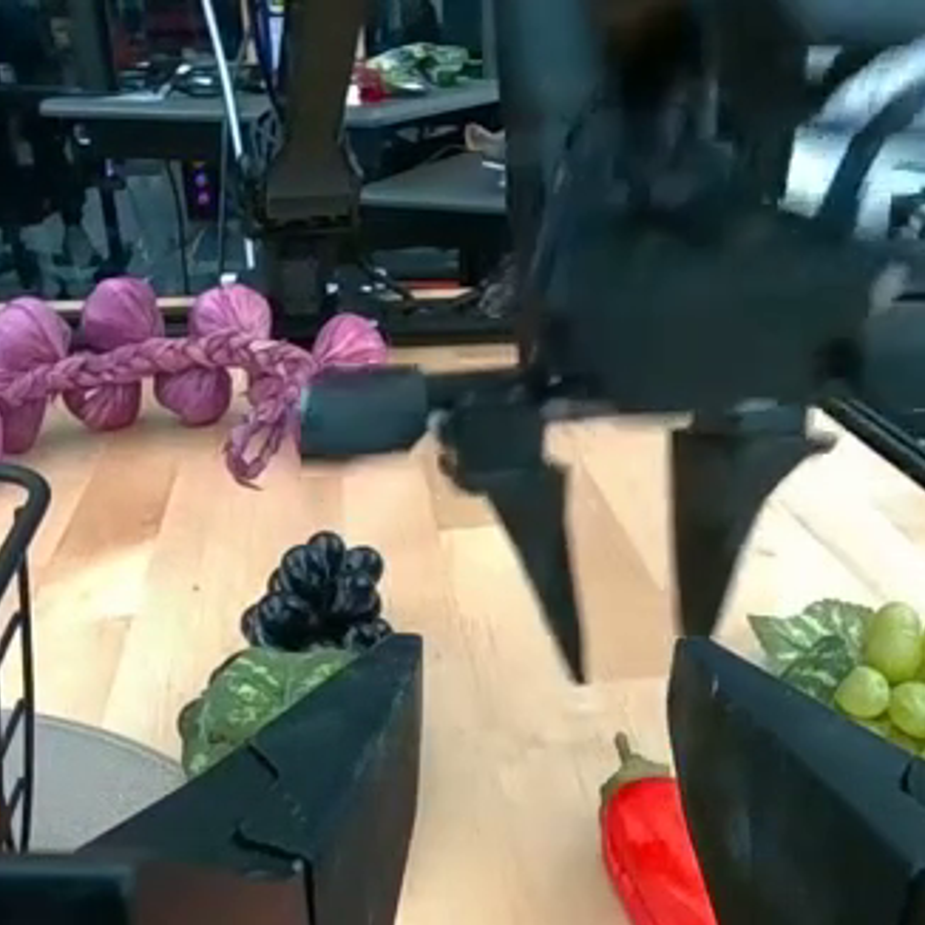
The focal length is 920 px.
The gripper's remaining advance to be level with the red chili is 130 mm.
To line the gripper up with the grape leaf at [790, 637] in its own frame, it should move 117 mm to the right and 113 mm down.
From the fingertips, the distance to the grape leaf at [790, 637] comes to 282 mm.
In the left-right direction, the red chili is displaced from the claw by 45 mm to the right.
